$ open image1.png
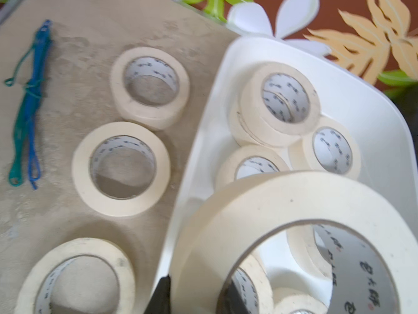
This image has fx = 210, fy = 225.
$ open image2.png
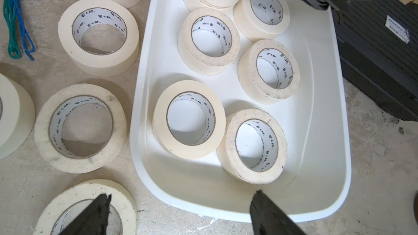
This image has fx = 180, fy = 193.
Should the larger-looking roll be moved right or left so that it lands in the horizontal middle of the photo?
Right.

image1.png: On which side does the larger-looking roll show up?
Right.

